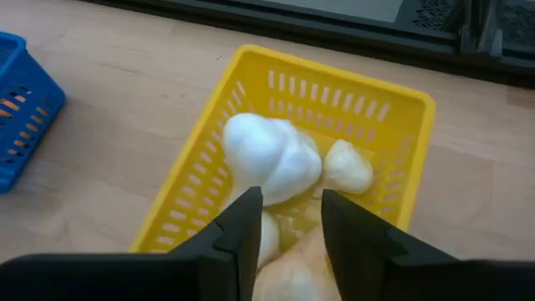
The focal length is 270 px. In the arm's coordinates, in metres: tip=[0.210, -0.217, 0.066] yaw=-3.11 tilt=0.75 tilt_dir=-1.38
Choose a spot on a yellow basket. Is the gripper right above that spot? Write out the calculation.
Yellow basket: pixel (393, 109)
Spot straight below the gripper: (300, 220)
Gap right in the image ≈ 0.054 m
Gap up in the image ≈ 0.053 m
Image right, in the arm's axes = (cos(yaw), sin(yaw)) = (cos(-3.11), sin(-3.11)) = (-1.000, -0.032)
Image up, in the arm's axes = (-sin(yaw), cos(yaw)) = (0.032, -1.000)
Move = gap right × image right + gap up × image up = 0.054 × (-1.000, -0.032) + 0.053 × (0.032, -1.000) = (-0.052, -0.055) m
New position = tip + move = (0.210, -0.217) + (-0.052, -0.055) = (0.158, -0.272) m
Length of the move = √((-0.052)² + (-0.055)²) = 0.076 m
Lined up (within 0.02 m)? 0.076 ≥ 0.02, so no
